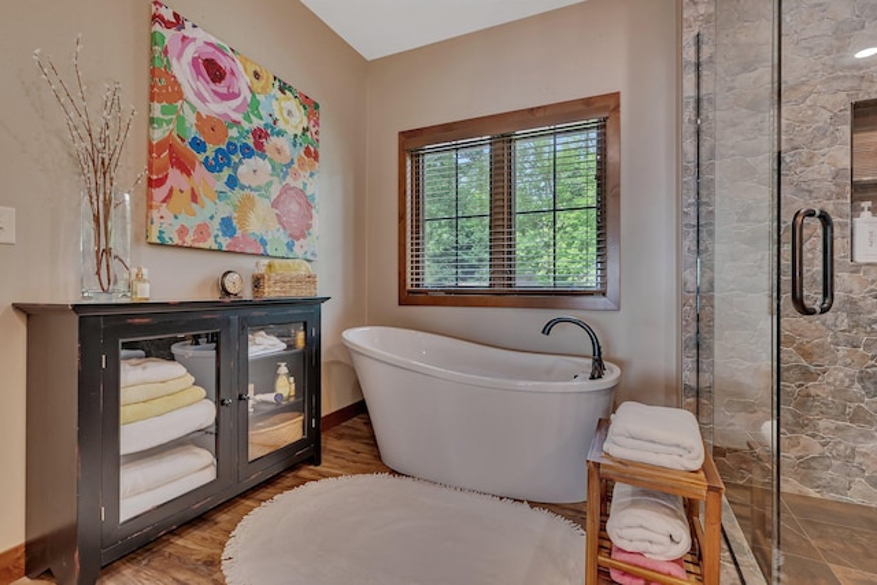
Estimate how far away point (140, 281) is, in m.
1.493
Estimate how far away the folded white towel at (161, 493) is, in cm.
140.8
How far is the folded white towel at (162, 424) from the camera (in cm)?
141.8
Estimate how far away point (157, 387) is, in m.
1.380
